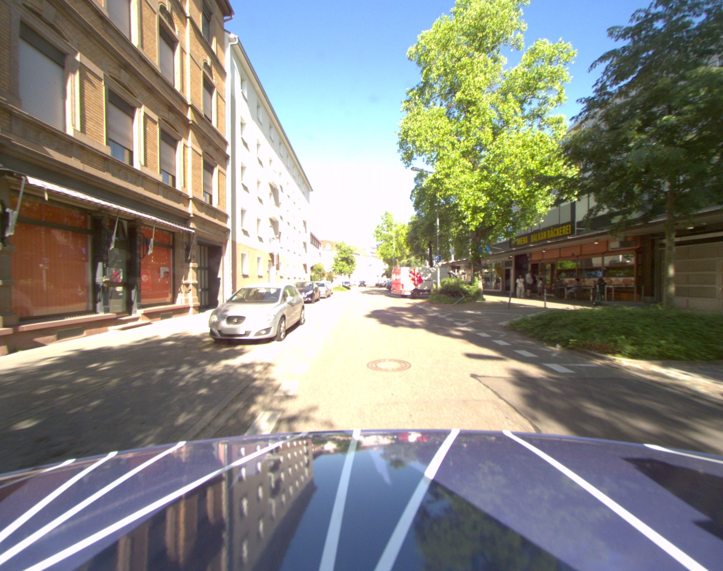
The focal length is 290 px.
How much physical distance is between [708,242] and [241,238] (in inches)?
946

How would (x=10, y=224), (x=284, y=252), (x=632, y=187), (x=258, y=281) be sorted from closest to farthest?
(x=10, y=224)
(x=632, y=187)
(x=258, y=281)
(x=284, y=252)

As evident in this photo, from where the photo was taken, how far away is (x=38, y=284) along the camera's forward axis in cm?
709

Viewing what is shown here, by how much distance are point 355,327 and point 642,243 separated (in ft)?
49.3

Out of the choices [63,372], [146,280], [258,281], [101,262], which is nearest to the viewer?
[63,372]

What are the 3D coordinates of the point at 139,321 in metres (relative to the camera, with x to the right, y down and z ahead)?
(-7.44, 1.21, 9.67)

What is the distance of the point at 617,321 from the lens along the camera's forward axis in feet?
20.7

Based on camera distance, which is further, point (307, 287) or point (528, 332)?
point (307, 287)

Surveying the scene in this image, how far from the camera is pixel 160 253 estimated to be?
11.5 m

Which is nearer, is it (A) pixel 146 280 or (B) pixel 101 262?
(B) pixel 101 262

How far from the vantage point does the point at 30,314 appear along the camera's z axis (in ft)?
22.8

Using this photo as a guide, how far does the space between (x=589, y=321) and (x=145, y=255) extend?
13.9 metres

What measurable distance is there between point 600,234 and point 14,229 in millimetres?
20805

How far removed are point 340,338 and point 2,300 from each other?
740cm

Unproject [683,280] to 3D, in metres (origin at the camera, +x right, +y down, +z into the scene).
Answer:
(15.28, -0.26, 14.07)

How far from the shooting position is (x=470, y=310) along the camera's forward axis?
1487 centimetres

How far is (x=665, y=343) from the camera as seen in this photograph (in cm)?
544

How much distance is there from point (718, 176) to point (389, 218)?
4654cm

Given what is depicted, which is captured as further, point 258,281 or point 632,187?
point 258,281

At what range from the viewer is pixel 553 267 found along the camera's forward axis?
21760 millimetres

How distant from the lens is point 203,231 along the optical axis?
13530mm

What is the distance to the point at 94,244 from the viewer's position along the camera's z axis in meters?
8.24

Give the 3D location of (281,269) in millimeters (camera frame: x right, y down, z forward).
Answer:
(-7575, -1518, 27486)
